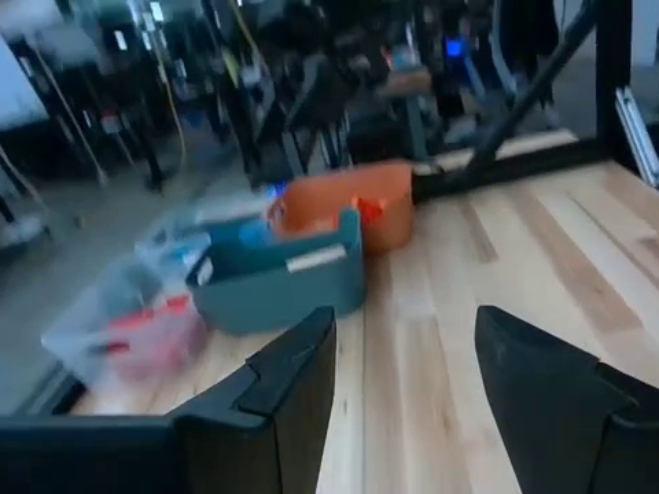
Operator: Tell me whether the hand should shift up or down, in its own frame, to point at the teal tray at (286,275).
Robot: It's down.
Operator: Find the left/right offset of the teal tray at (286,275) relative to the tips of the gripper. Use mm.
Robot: Something like 93 mm left.
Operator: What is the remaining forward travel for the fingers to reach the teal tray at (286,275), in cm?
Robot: About 33.5 cm along the axis.
